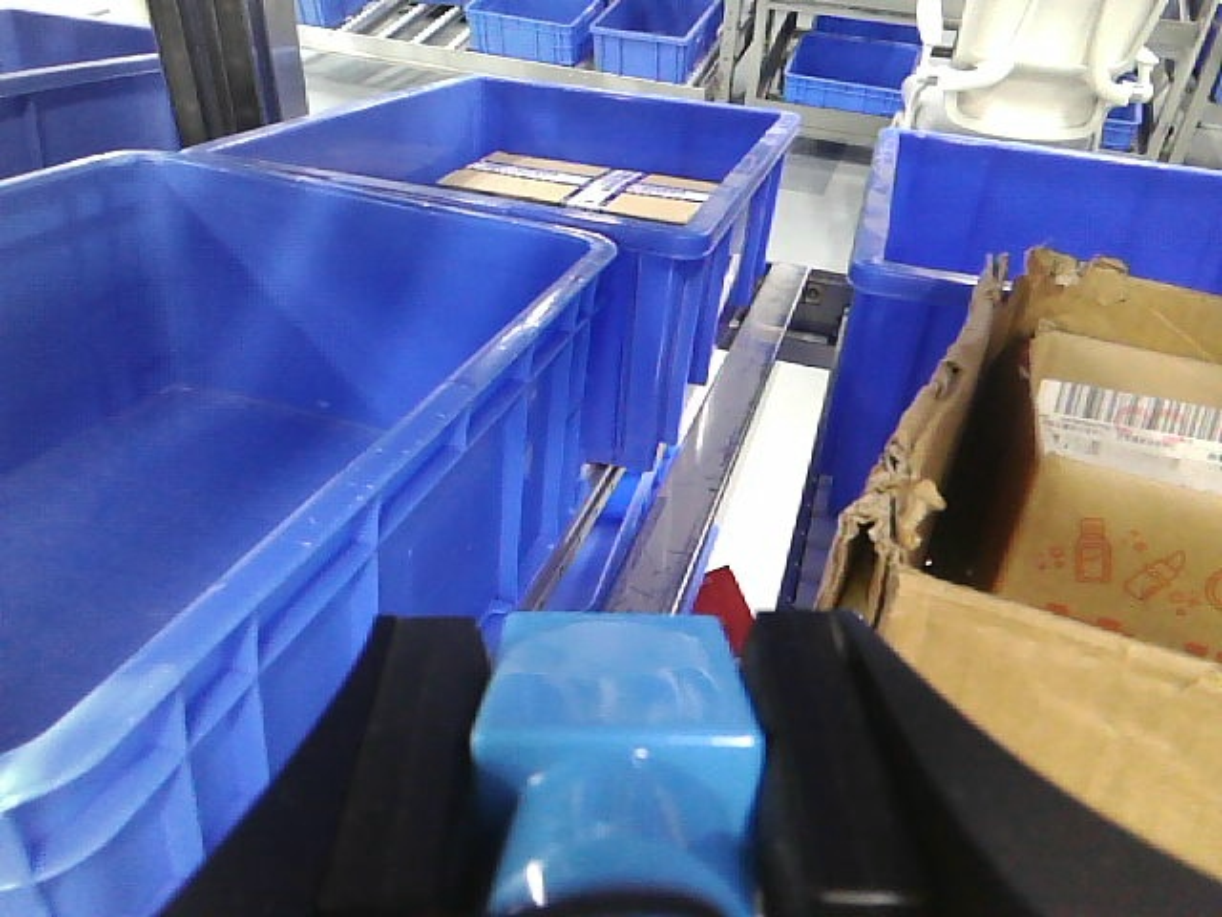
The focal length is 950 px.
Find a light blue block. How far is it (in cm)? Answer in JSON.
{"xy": [613, 734], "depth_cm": 9.2}
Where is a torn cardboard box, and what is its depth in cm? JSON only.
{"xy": [1070, 574], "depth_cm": 34.9}
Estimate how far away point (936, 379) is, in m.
0.33
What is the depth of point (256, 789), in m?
0.27
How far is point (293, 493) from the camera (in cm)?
56.4
